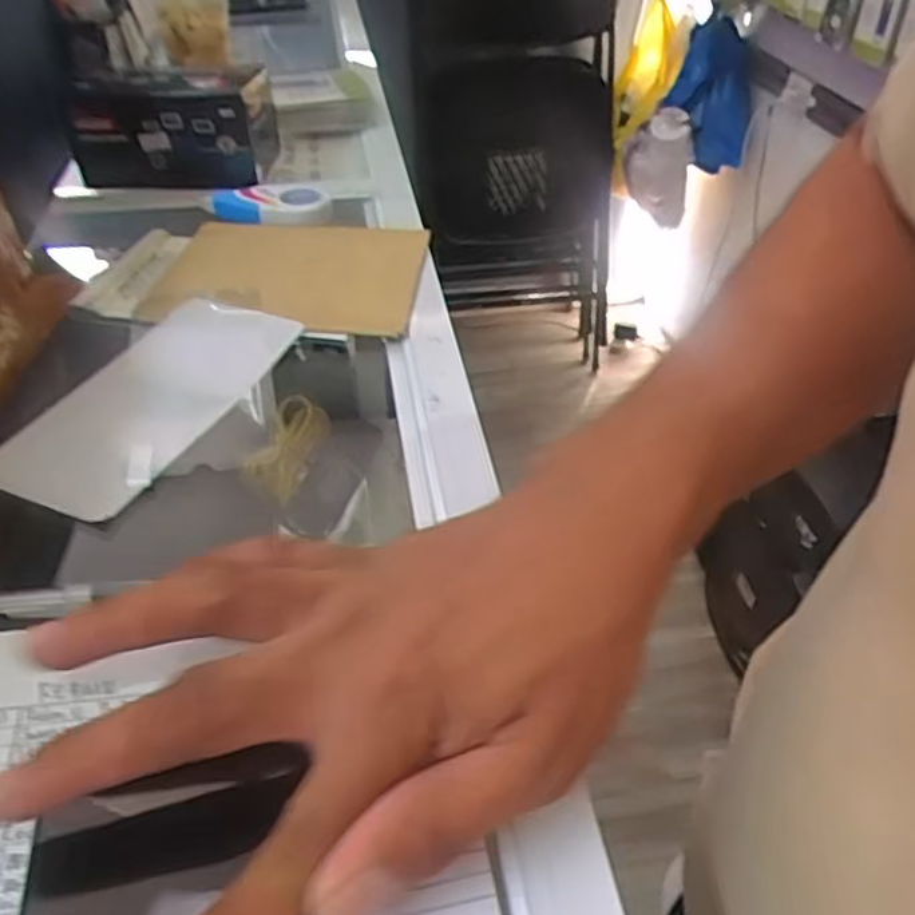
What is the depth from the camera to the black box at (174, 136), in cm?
57.8
